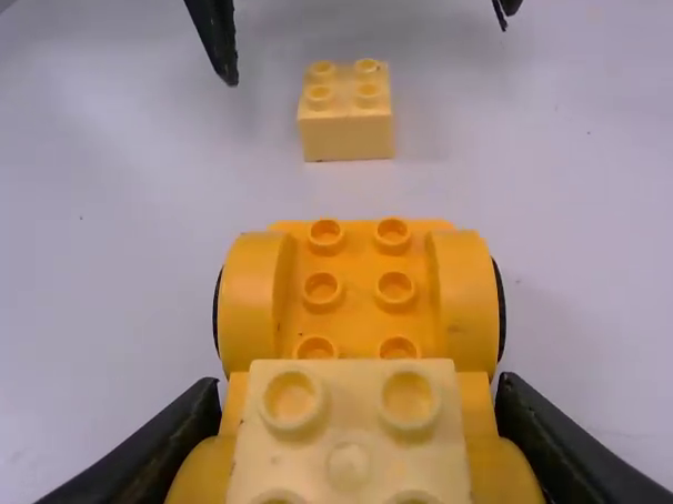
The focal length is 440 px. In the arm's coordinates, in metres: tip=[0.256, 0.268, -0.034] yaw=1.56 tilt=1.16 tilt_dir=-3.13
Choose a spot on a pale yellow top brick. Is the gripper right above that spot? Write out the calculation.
Pale yellow top brick: at (349, 454)
Spot straight below the gripper: (359, 402)
Error right in the picture ≈ 0.001 m
Error up in the picture ≈ -0.018 m
Picture right, in the arm's axes = (cos(yaw), sin(yaw)) = (cos(1.56), sin(1.56)) = (0.011, 1.000)
Picture up, in the arm's axes = (-sin(yaw), cos(yaw)) = (-1.000, 0.011)
Move = error right × picture right + error up × picture up = 0.001 × (0.011, 1.000) + (-0.018) × (-1.000, 0.011) = (0.018, 0.001) m
Target = tip + move = (0.256, 0.268) + (0.018, 0.001) = (0.274, 0.269) m
Distance to move = √(0.018² + 0.001²) = 0.018 m
Lined up (within 0.02 m)? 0.018 < 0.02, so yes
